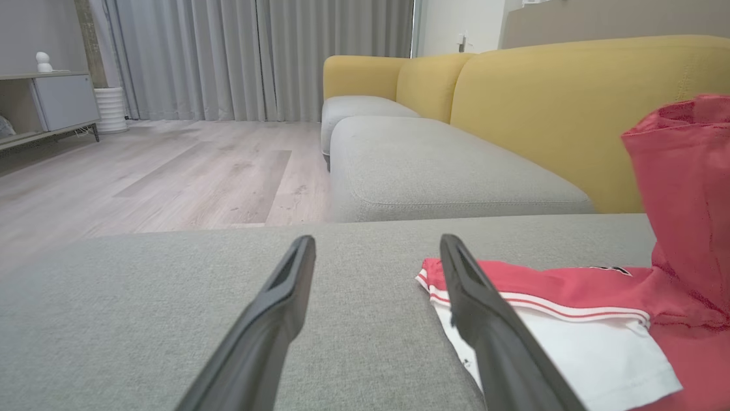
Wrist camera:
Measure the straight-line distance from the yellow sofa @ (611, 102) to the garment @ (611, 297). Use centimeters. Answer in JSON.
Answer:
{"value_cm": 64.7}
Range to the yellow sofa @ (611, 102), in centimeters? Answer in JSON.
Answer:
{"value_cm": 68.5}
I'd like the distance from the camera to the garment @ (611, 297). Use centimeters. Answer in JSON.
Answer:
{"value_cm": 23.7}
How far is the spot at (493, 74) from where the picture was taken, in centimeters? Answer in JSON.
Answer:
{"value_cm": 120.7}
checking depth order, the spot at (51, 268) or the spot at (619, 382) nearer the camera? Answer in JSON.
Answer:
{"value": "spot at (619, 382)"}
